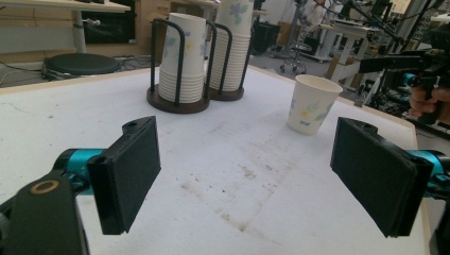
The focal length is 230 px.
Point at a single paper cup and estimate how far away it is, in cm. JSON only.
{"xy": [312, 104], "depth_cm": 34.5}
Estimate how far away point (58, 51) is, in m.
1.870
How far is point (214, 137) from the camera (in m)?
0.319
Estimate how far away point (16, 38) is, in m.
1.678
